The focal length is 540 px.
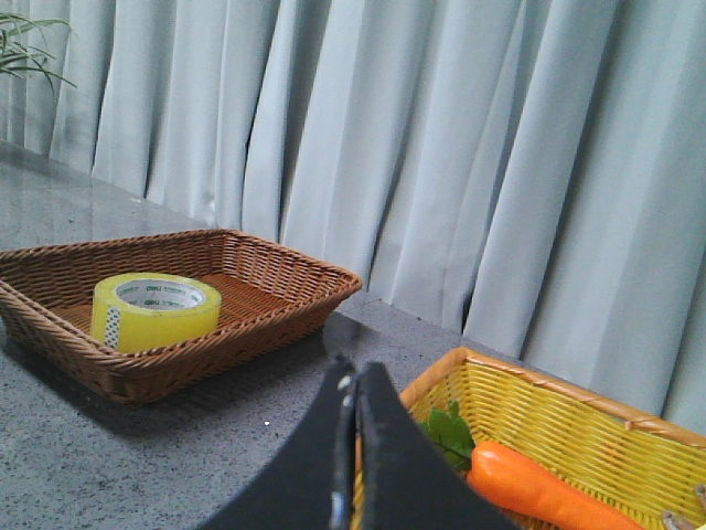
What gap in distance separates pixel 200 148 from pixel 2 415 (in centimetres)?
64.5

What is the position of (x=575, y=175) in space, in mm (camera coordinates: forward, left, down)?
(636, -255, -92)

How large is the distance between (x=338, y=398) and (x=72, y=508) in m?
0.312

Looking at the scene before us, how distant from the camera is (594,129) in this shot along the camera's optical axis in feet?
2.038

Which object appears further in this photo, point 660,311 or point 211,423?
point 660,311

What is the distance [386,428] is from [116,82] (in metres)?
1.143

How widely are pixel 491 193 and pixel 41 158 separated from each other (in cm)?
104.6

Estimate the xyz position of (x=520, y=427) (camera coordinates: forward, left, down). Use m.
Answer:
(0.472, -0.141, 0.151)

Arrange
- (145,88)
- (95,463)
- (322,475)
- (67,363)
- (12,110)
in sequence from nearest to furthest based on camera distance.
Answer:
(322,475)
(95,463)
(67,363)
(145,88)
(12,110)

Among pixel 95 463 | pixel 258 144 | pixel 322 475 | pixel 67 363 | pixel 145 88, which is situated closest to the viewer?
pixel 322 475

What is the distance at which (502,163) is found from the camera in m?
0.671

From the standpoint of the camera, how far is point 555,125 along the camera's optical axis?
61.8 cm

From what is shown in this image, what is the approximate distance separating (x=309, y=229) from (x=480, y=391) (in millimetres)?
435

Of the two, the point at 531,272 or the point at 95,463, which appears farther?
the point at 531,272

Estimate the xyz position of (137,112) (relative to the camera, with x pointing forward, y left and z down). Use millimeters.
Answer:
(1047, 424, -272)

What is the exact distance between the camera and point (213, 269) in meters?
0.716

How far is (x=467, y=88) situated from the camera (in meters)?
0.657

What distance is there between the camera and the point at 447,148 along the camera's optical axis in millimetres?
679

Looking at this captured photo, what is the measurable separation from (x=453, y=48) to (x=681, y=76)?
0.244m

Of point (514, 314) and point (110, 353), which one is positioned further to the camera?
point (514, 314)

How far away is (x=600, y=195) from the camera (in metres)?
0.620

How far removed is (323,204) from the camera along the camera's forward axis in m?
0.822

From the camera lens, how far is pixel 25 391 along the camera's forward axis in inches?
16.65
